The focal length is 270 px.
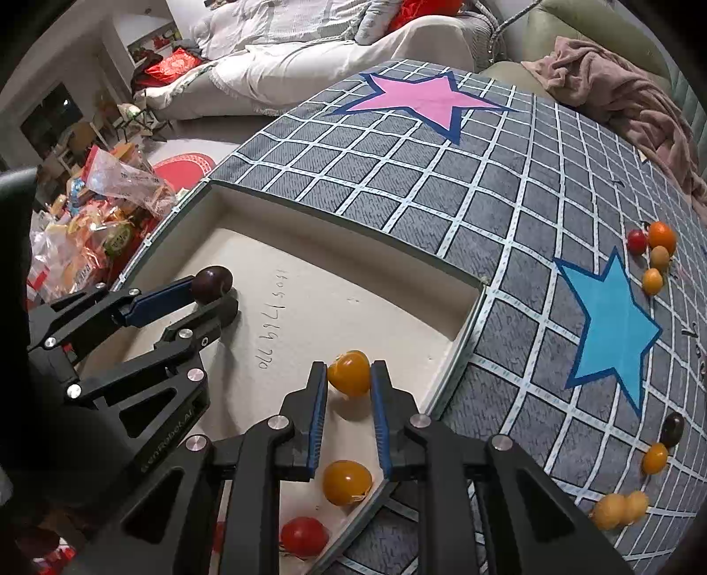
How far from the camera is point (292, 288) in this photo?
0.162m

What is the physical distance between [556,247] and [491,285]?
0.230 feet

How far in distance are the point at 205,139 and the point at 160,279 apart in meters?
1.885

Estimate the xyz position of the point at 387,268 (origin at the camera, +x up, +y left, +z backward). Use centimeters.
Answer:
(1.8, -2.1, -14.4)

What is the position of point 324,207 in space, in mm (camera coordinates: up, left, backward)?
(70, 17, -192)

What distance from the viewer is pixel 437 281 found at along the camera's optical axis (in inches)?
5.05

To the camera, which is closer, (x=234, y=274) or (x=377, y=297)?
(x=377, y=297)

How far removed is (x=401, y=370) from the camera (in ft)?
0.436

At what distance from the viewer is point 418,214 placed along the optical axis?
175 millimetres

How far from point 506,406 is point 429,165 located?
18.7 centimetres

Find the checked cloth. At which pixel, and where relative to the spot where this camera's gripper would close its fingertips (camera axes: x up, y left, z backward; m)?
(442, 186), offset (0.125, -0.072, -0.057)

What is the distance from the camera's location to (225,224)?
0.645ft

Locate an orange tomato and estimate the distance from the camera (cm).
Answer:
(349, 373), 11.0 cm

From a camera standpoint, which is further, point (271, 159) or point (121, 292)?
point (271, 159)

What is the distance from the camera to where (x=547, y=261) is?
0.146 meters

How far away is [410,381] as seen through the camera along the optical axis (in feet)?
0.426

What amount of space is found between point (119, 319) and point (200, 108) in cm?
193.8

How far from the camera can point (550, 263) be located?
14.6cm

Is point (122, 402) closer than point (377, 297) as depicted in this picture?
Yes
